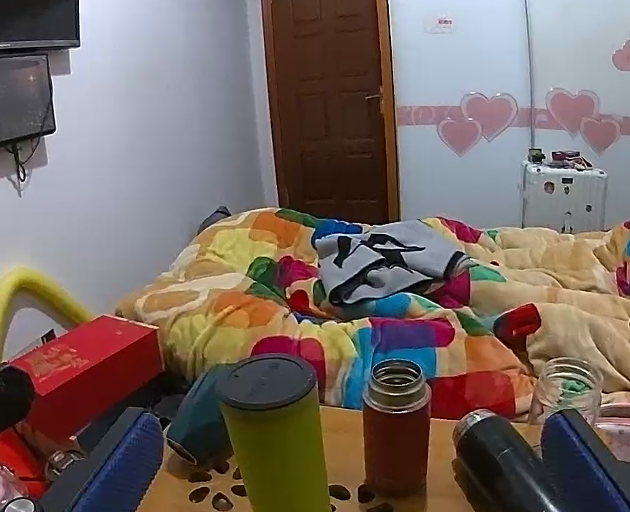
Quick one: depth of the black flask located at [526, 511]?
a: 0.28 m b: 0.17 m
=> a
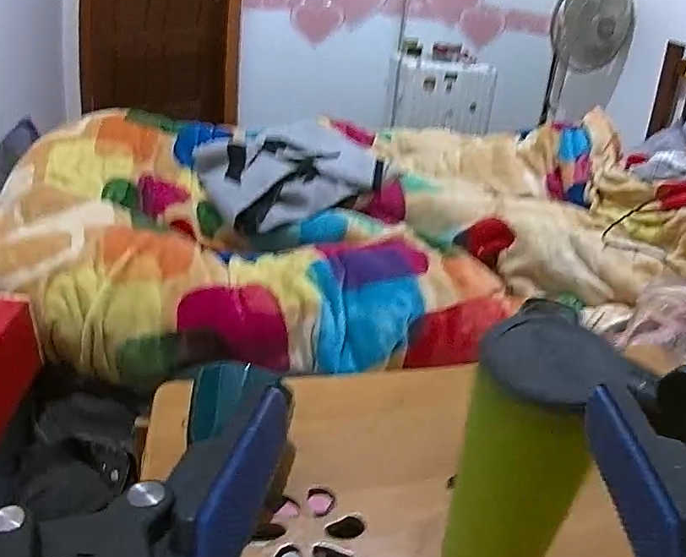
Quick one: depth of the point at [64, 401]?
a: 0.95 m b: 0.34 m c: 0.57 m
=> c
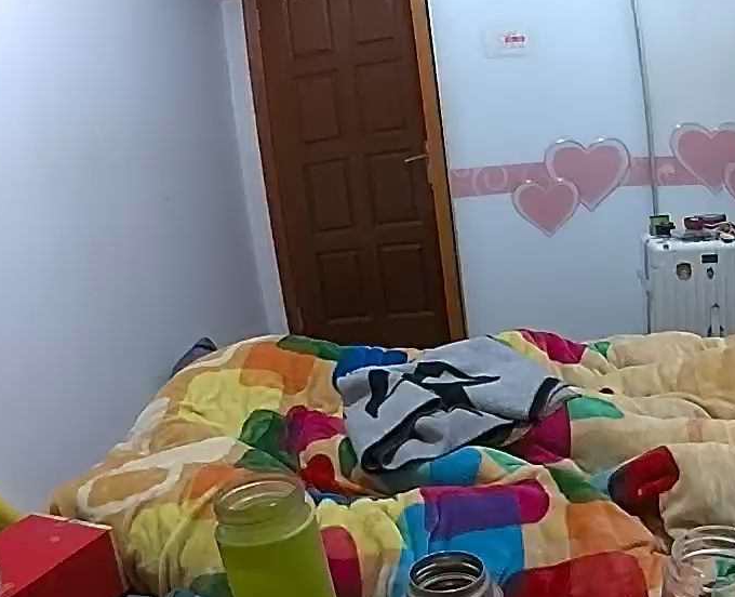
Quick one: depth of the point at [107, 441]?
a: 3.71 m b: 1.94 m
=> b
